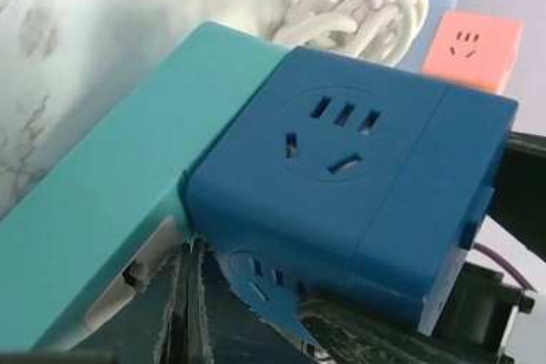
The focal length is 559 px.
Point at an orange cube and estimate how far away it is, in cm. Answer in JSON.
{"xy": [468, 52], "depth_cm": 43.6}
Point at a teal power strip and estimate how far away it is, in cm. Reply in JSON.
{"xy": [70, 229], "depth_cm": 13.3}
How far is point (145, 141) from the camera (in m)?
0.145
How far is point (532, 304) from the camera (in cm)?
41.6
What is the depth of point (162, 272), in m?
0.119
